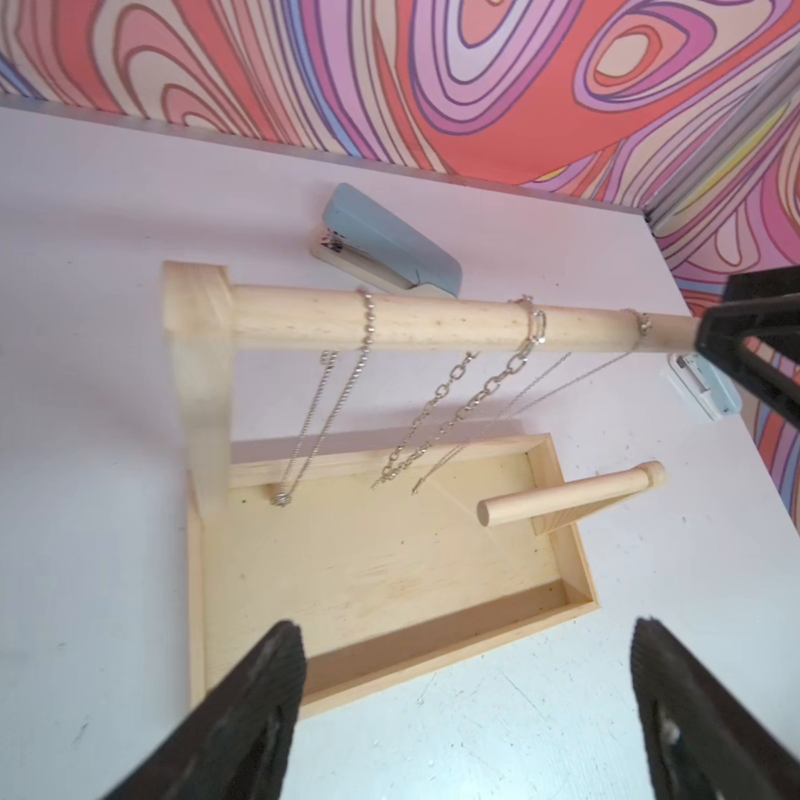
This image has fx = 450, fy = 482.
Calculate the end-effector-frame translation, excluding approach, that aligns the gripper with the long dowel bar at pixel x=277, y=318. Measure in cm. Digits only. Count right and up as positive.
-5.3, 4.9
